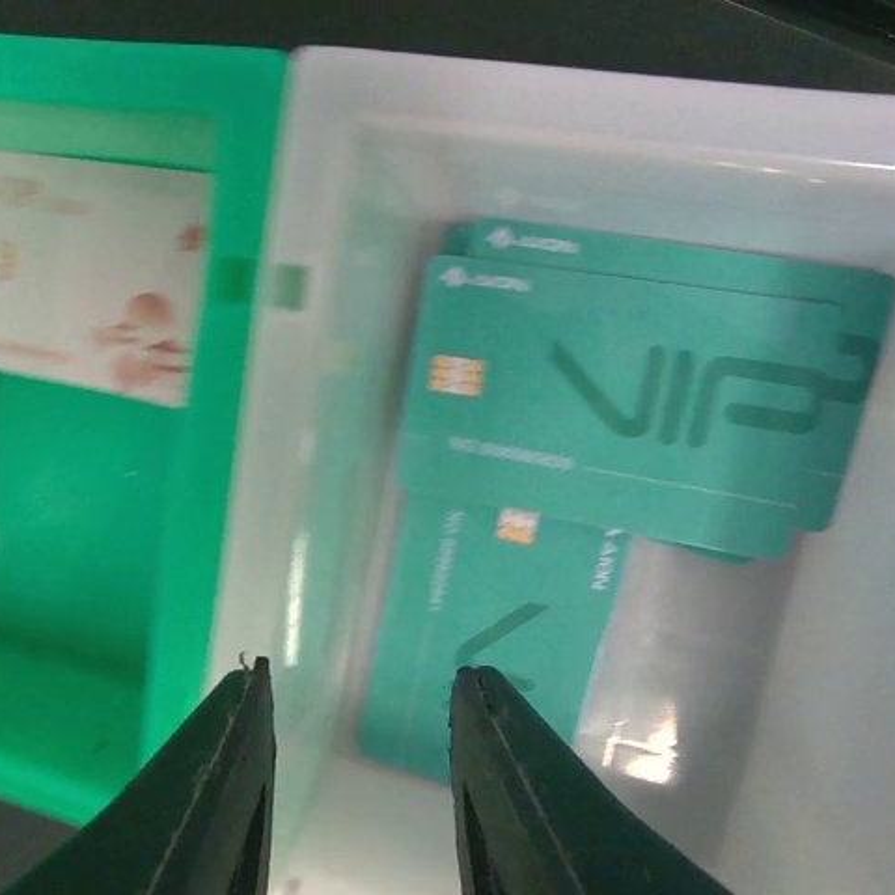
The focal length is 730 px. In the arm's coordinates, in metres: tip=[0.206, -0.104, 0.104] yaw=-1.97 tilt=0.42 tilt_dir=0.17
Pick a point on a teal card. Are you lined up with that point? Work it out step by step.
Teal card: at (504, 588)
Spot straight below the gripper: (441, 554)
Error right in the image: about 0.015 m
Error up in the image: about -0.008 m
Image right, in the arm's axes = (cos(yaw), sin(yaw)) = (cos(-1.97), sin(-1.97)) = (-0.389, -0.921)
Image up, in the arm's axes = (-sin(yaw), cos(yaw)) = (0.921, -0.389)
Move = error right * image right + error up * image up = 0.015 * (-0.389, -0.921) + (-0.008) * (0.921, -0.389) = (-0.013, -0.011) m
Goal = tip + move = (0.206, -0.104) + (-0.013, -0.011) = (0.193, -0.115) m
Distance to move = sqrt((-0.013)^2 + (-0.011)^2) = 0.017 m
Lined up (within 0.02 m)? 0.017 < 0.02, so yes
